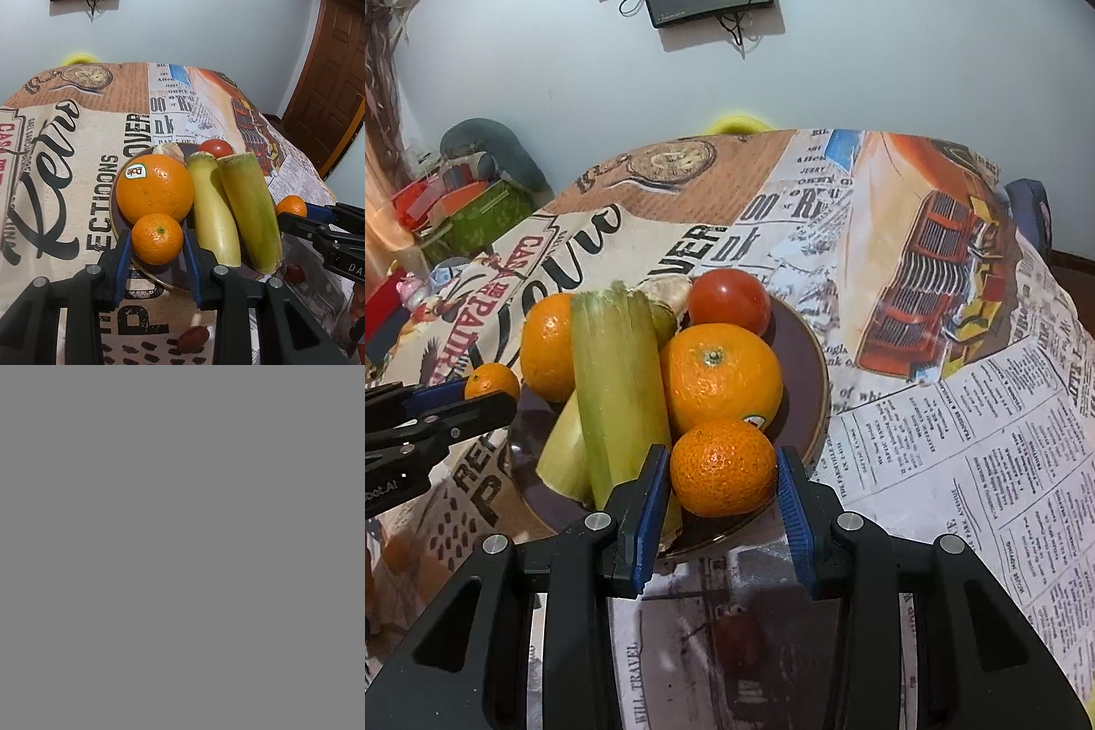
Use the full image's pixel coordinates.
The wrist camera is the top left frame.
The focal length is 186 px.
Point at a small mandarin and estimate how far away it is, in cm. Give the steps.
Position in the image: (157, 237)
Edge pixels: (131, 239), (183, 239)
Size in pixels = 183 − 131 = 52 px
Actual size ≈ 3.1 cm
Distance from the camera = focal length × actual size ÷ size in pixels = 186 × 3.1 ÷ 52 = 11.1 cm
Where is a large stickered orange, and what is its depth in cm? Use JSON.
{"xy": [155, 188], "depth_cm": 13.9}
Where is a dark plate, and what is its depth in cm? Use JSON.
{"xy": [176, 279], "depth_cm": 13.6}
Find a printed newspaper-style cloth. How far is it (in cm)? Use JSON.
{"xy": [37, 174], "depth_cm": 18.6}
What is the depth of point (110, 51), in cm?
90.9
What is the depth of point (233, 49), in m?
1.084
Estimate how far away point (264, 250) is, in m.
0.133
